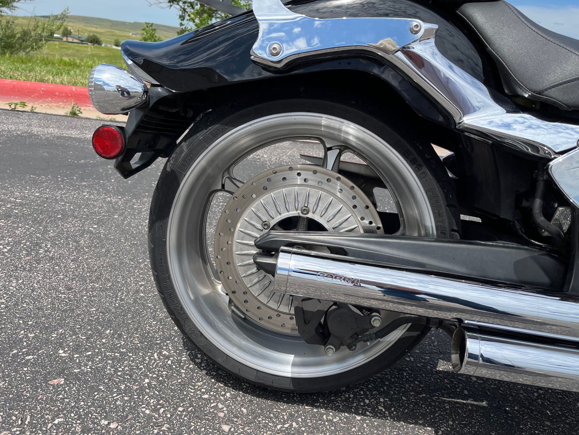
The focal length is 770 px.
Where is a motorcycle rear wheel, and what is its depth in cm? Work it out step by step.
Position in the image: (211, 178)
Endpoints: (195, 343), (376, 111)
Size in the image = sqrt((376 - 195)^2 + (343 - 111)^2) = 294 px
Physical size: about 55.6 cm
Depth = focal length * physical size / size in the image = 770 * 55.6 / 294 = 145.6 cm
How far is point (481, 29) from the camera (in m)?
1.323
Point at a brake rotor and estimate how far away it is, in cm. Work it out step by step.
Position in the image: (282, 212)
Endpoints: (227, 293), (335, 173)
Size in the image = sqrt((335 - 227)^2 + (293 - 173)^2) = 161 px
Physical size: about 30.8 cm
Depth = focal length * physical size / size in the image = 770 * 30.8 / 161 = 147.3 cm
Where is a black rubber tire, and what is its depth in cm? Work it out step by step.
Position in the image: (253, 112)
Endpoints: (165, 304), (424, 140)
Size in the image = sqrt((424 - 165)^2 + (304 - 140)^2) = 307 px
Physical size: about 56.8 cm
Depth = focal length * physical size / size in the image = 770 * 56.8 / 307 = 142.5 cm
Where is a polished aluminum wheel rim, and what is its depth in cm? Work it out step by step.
Position in the image: (208, 279)
Endpoints: (220, 349), (338, 119)
Size in the image = sqrt((338 - 220)^2 + (349 - 119)^2) = 259 px
Physical size: about 49.5 cm
Depth = focal length * physical size / size in the image = 770 * 49.5 / 259 = 147.2 cm
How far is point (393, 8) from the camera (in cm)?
131.7
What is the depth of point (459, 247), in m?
1.336
